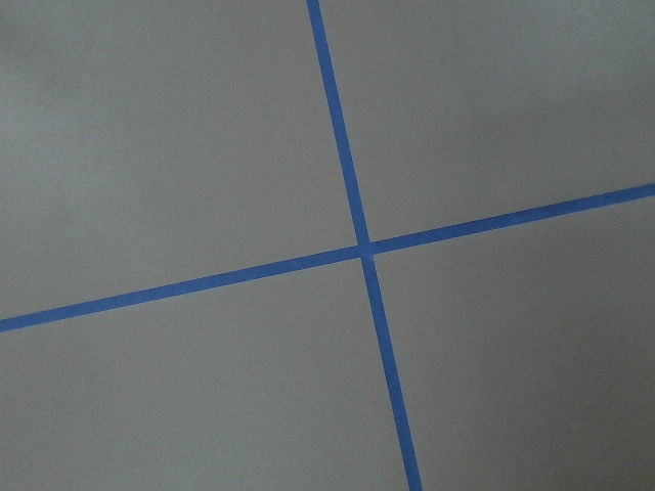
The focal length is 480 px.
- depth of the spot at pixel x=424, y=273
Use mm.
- The camera is 375 millimeters from the spot at pixel x=424, y=273.
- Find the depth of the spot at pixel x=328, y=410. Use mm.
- It's about 374 millimeters away.
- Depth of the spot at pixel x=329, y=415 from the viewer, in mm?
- About 373 millimeters from the camera.
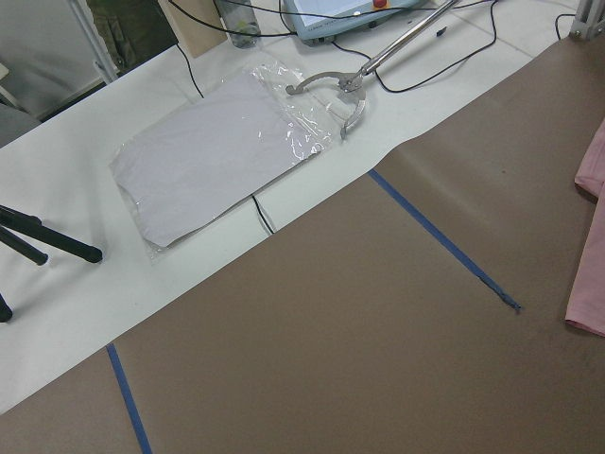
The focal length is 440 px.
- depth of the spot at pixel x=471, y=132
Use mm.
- The camera is 589 millimeters from the spot at pixel x=471, y=132.
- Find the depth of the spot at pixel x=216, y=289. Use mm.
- It's about 553 millimeters away.
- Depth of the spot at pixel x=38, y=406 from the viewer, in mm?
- About 523 millimeters from the camera.
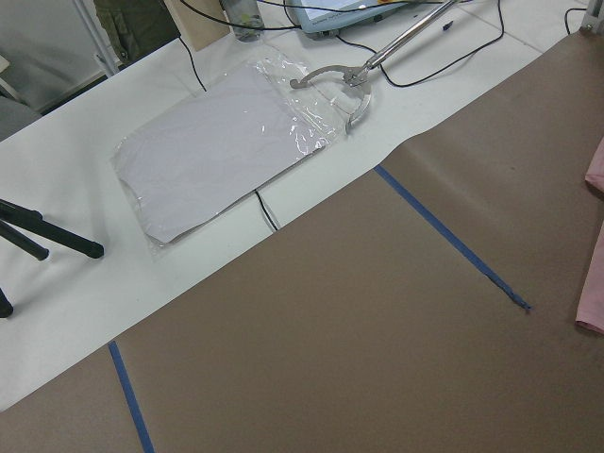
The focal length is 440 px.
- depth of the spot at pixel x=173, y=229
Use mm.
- The camera is 731 millimeters from the spot at pixel x=173, y=229.
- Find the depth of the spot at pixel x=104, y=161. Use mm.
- It's about 862 millimeters away.
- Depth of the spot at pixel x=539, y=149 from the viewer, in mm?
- About 541 millimeters from the camera.
